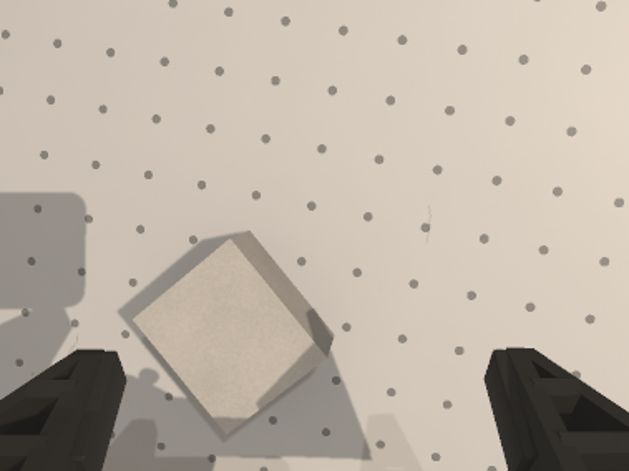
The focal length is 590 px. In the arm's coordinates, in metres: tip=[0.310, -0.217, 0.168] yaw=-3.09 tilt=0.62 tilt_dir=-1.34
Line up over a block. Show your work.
Block: pixel (236, 330)
Where the gripper would land, going straight down: (339, 283)
Gap right in the image: about -0.025 m
Gap up in the image: about -0.009 m
Image right, in the arm's axes = (cos(yaw), sin(yaw)) = (cos(-3.09), sin(-3.09)) = (-0.999, -0.052)
Image up, in the arm's axes = (-sin(yaw), cos(yaw)) = (0.052, -0.999)
Move = gap right * image right + gap up * image up = -0.025 * (-0.999, -0.052) + (-0.009) * (0.052, -0.999) = (0.025, 0.010) m
Target = tip + move = (0.310, -0.217) + (0.025, 0.010) = (0.335, -0.207) m
Distance to move = sqrt(0.025^2 + 0.010^2) = 0.027 m
Lined up before moving (within 0.02 m)? 0.027 >= 0.02, so no
